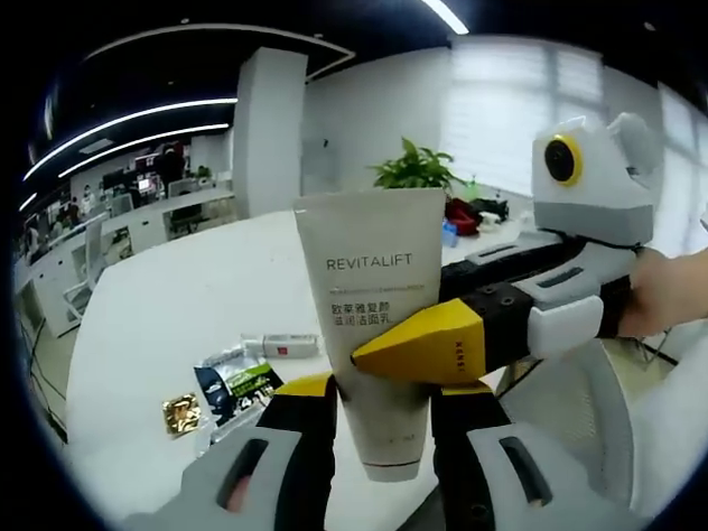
Prompt: What distance is point (254, 109) from the camera at, in inches?
Response: Roughly 80.2 inches.

Prompt: What distance is the potted plant at (413, 170) from the camera at, in inches?
Response: Roughly 36.7 inches.

Prompt: What distance is the white table at (185, 299) from the camera at, in inches?
Response: Roughly 18.0 inches.

Prompt: What distance is point (490, 313) from the camera at, in inches?
Response: Roughly 2.6 inches.

Prompt: What distance is point (247, 168) from the camera at, in inches?
Response: Roughly 91.7 inches.

Prompt: What distance is point (282, 336) from the camera at, in inches?
Response: Roughly 13.3 inches.

Prompt: What distance separates point (481, 159) from the camera, in inches?
Response: Roughly 70.4 inches from the viewpoint.

